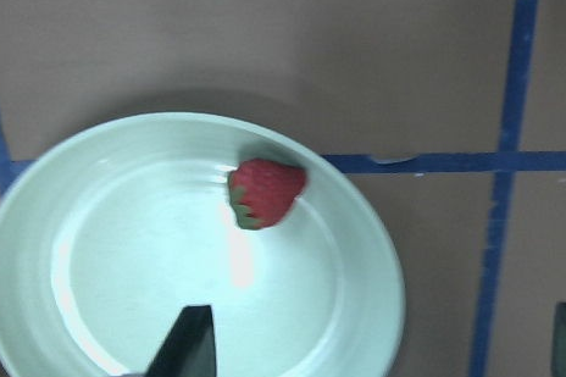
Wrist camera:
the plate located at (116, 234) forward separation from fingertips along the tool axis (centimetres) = 11
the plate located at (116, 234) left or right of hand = left
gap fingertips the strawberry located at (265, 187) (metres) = 0.10
